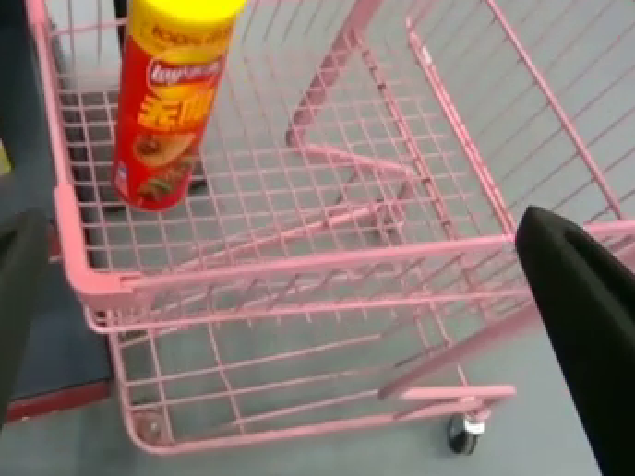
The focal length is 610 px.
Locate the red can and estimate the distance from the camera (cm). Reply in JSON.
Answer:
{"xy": [172, 74], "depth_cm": 36.7}

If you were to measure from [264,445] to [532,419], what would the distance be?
1.589ft

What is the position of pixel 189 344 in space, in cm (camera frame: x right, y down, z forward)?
(-22.7, 18.8, 103.6)

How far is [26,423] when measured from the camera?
936mm

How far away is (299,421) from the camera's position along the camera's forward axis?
102.3cm

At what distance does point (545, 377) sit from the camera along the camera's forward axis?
3.846ft

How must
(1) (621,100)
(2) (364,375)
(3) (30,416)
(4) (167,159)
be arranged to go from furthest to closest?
(1) (621,100) → (2) (364,375) → (3) (30,416) → (4) (167,159)

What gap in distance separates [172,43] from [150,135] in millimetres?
86

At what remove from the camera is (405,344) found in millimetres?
1129

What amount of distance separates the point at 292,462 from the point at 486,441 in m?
0.346

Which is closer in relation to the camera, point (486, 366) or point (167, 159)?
point (167, 159)

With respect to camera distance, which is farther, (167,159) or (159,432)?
(159,432)

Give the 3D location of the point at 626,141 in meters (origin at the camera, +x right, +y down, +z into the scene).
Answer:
(0.727, -0.229, 1.566)

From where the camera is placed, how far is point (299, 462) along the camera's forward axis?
3.329 ft

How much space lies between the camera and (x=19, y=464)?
91.1 cm

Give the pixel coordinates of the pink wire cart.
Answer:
(54, 120)

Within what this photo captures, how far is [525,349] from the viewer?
1.185 metres

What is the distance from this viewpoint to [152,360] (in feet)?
3.236

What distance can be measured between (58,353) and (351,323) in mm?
517
